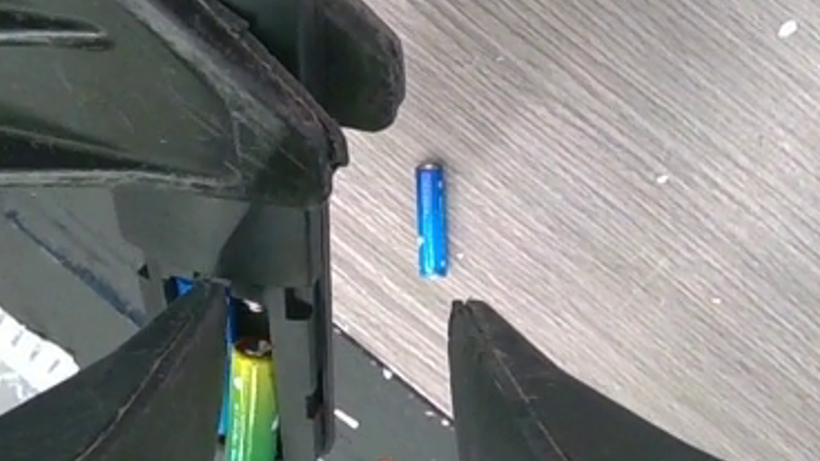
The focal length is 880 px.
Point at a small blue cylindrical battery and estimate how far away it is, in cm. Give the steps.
Location: (433, 252)
Edges: (429, 163), (435, 277)
Apparent size = sqrt((435 - 429)**2 + (277 - 163)**2) = 114 px
Real size ~ 4.3 cm
Distance = focal length * real size / apparent size = 880 * 4.3 / 114 = 33.2 cm
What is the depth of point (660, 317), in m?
0.316
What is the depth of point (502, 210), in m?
0.320
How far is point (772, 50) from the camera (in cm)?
27.8
